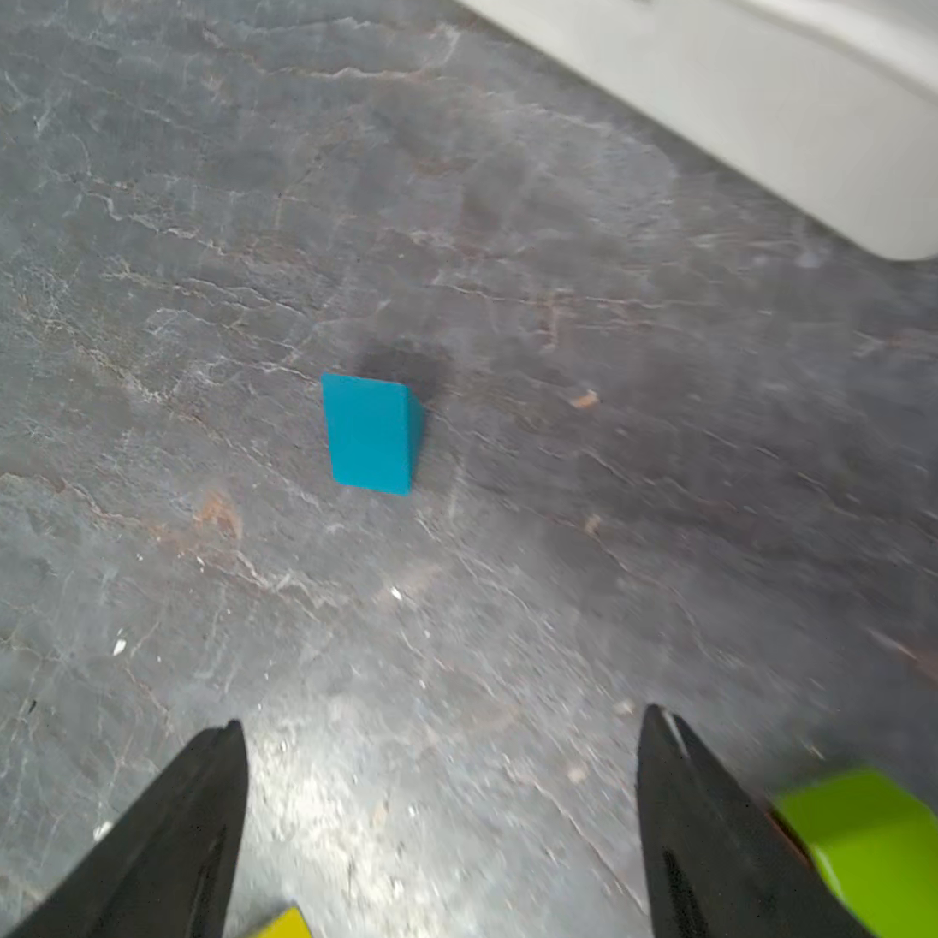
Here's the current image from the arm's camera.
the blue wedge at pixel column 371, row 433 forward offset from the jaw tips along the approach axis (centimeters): 11.1
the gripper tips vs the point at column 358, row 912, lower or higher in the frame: higher
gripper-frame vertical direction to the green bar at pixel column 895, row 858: down
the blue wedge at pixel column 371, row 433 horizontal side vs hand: left
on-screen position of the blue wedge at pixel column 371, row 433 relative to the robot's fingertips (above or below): above
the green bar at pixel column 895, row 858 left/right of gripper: right
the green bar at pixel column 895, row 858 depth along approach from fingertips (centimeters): 2.1
